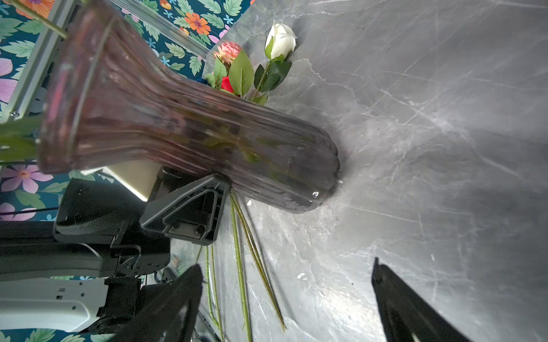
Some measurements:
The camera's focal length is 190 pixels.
Q: If the vase were slid straight toward the white rose at (282, 33), would it move right or left across the image?
A: right
Q: To tow the vase over to the white rose at (282, 33), which way should the robot drag it, right or left?
A: right
Q: With one ping from a sonar on the camera, would it pick up the echo off the white rose at (282, 33) after the one off the vase?
A: yes
Q: If a level laser beam moves upward across the image from its bottom, which of the vase or the white rose at (282, 33) does it cross first?
A: the vase
